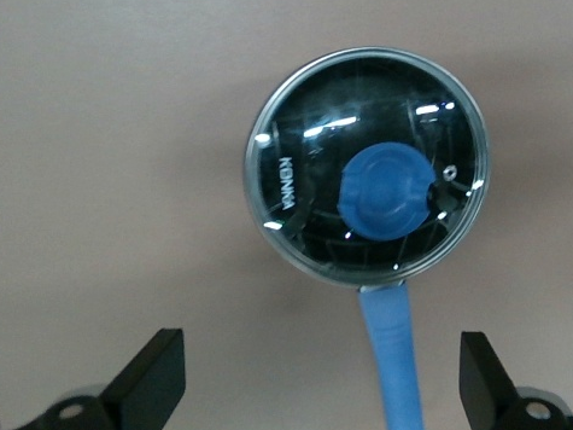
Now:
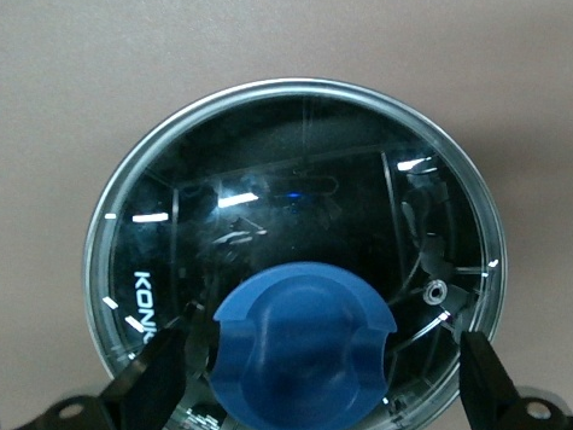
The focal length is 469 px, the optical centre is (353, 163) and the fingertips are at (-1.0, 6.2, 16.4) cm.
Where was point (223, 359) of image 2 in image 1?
[347, 193]
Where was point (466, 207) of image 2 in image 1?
[464, 128]
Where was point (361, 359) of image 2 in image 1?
[416, 191]
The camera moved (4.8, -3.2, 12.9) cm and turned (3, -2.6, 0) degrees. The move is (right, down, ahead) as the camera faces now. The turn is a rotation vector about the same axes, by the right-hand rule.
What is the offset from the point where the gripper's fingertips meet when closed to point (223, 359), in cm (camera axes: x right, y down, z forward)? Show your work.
Same point in image 1: (347, 193)
Lens distortion: small
Without the rotation = (347, 193) rotated by (-3, 2.6, 0) degrees = (368, 218)
Disparity in x = 368 − 223 = 145 px
Pixels from centre = 368 − 353 = 15 px
Depth = (focal length × move right − pixels from centre × move ahead) ÷ disparity = (469 × 4.8 − 15 × 12.9) ÷ 145 = (2251.2 − 193.5) ÷ 145 = 2057.7 ÷ 145 = 14.2 cm
Right of the camera = (x − centre x) × depth ÷ focal length = (223 − 353) × 14.2 ÷ 469 = -3.9 cm
Down from the camera = (y − centre y) × depth ÷ focal length = (359 − 163) × 14.2 ÷ 469 = 5.9 cm
From the fingertips = (right, down, depth) − fingertips = (-3.9, 5.9, 14.2) − (-1.0, 6.2, 16.4) = (-2.9, -0.3, -2.2) cm
Would the fingertips close on that exact spot? maybe
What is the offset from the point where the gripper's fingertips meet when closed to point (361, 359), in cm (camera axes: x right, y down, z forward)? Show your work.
Same point in image 1: (416, 191)
Lens distortion: small
Without the rotation = (416, 191) rotated by (-3, 2.6, 0) degrees = (438, 216)
Disparity in y = 216 − 359 = -143 px
Pixels from centre = 216 − 163 = 53 px
Depth = (focal length × move down − pixels from centre × move ahead) ÷ disparity = (469 × (-3.2) − 53 × 12.9) ÷ (-143) = (-1500.8 − 683.7) ÷ (-143) = -2184.5 ÷ (-143) = 15.3 cm
Right of the camera = (x − centre x) × depth ÷ focal length = (361 − 353) × 15.3 ÷ 469 = 0.3 cm
Down from the camera = (y − centre y) × depth ÷ focal length = (359 − 163) × 15.3 ÷ 469 = 6.4 cm
From the fingertips = (right, down, depth) − fingertips = (0.3, 6.4, 15.3) − (-1.0, 6.2, 16.4) = (1.3, 0.2, -1.1) cm
Would the fingertips close on that exact spot? yes
